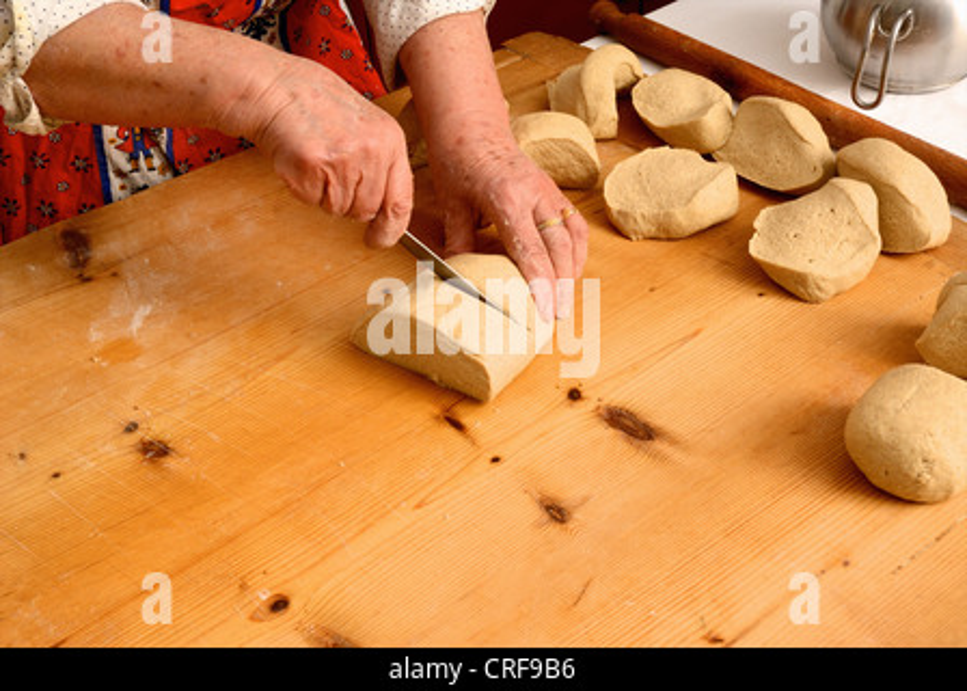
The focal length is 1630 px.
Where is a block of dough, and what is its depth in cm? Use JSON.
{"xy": [458, 327], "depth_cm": 104.5}
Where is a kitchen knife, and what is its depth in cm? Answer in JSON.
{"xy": [445, 271], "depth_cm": 109.7}
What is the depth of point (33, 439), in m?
1.04
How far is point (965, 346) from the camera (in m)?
1.03
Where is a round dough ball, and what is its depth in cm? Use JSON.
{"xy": [670, 193], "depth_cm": 117.0}
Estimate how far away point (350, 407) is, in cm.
105.5
